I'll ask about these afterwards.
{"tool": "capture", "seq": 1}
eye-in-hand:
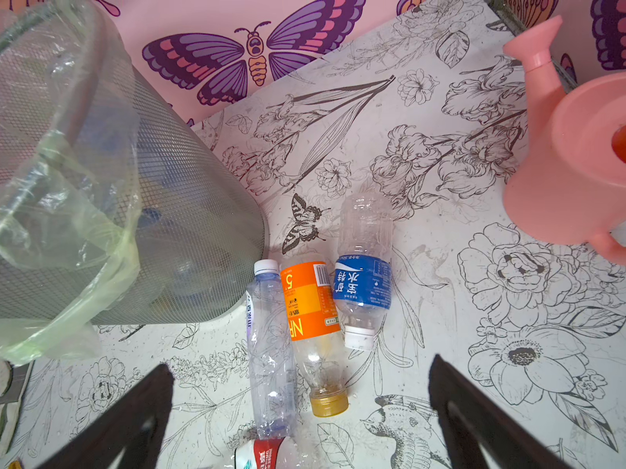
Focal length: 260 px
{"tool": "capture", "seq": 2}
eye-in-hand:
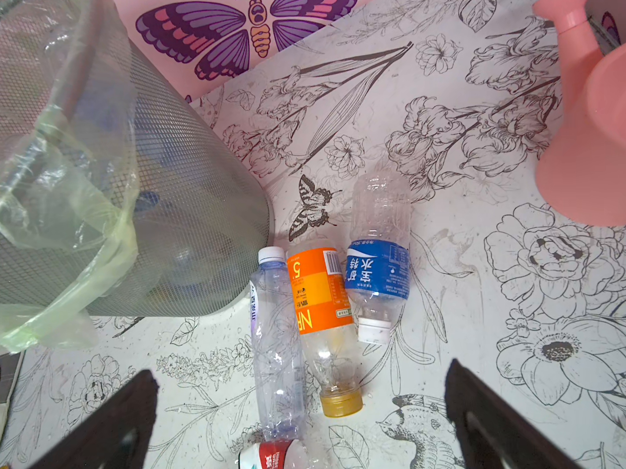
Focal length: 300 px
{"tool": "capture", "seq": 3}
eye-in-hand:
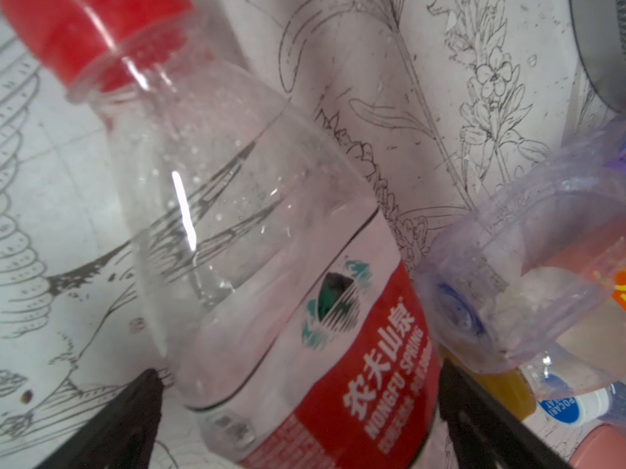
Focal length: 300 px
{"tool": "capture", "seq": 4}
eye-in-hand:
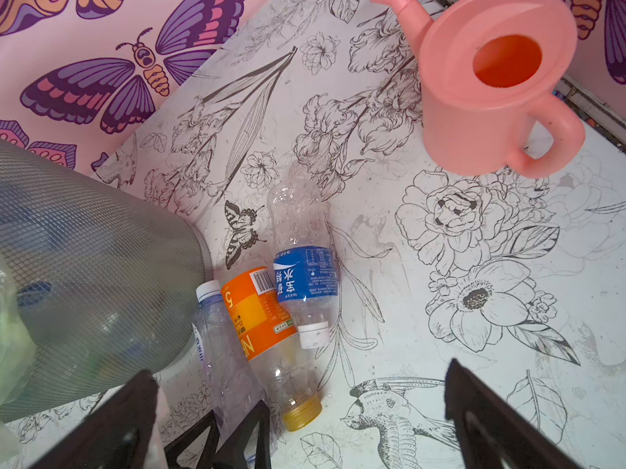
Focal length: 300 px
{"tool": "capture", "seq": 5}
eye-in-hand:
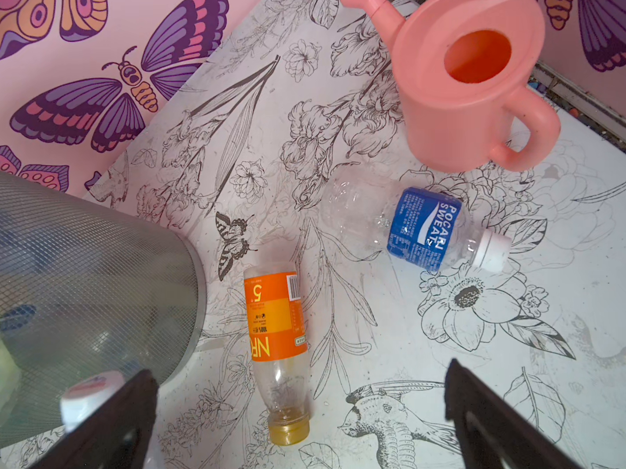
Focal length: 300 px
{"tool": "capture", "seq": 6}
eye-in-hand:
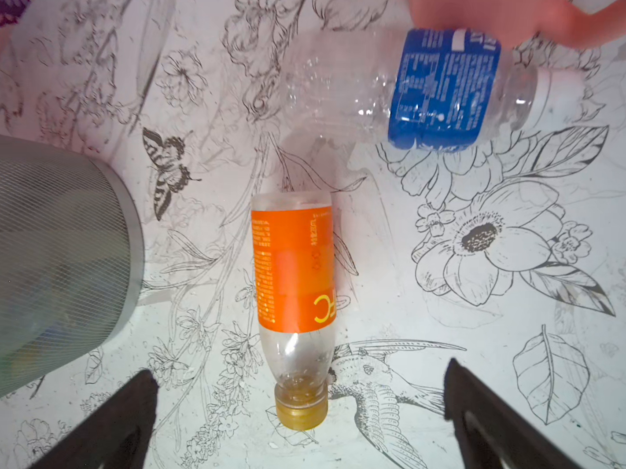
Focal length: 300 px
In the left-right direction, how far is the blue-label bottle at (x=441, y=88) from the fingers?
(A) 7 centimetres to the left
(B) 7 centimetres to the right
(B)
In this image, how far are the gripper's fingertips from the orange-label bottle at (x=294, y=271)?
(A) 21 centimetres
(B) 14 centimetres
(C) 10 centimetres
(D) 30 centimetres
(C)
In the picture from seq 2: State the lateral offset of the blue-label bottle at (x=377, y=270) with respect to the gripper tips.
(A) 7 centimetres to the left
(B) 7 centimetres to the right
(B)
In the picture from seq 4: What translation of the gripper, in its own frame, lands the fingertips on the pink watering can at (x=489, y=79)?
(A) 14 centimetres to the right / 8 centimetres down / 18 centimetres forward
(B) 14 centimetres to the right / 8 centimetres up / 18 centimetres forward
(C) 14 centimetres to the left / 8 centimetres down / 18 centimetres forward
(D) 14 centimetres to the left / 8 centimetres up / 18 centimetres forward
(B)
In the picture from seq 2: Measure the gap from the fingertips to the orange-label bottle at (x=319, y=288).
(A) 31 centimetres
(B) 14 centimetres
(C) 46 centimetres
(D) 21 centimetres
(D)
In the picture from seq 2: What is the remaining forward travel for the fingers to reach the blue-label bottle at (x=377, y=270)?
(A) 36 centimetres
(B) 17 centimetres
(B)
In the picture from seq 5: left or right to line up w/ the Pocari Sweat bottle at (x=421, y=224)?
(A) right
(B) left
(A)
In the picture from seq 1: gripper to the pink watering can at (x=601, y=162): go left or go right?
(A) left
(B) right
(B)
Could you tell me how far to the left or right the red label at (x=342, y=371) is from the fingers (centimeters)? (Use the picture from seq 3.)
1 centimetre to the right.
